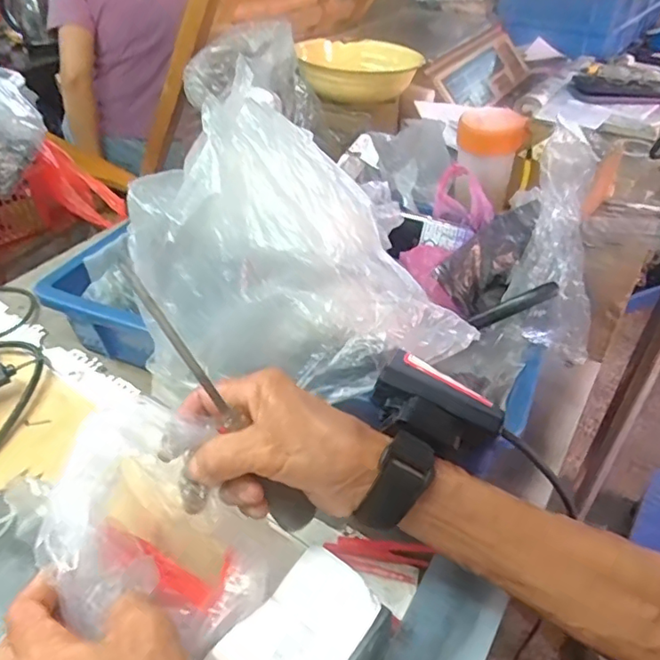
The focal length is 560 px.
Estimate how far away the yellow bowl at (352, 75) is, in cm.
86.8
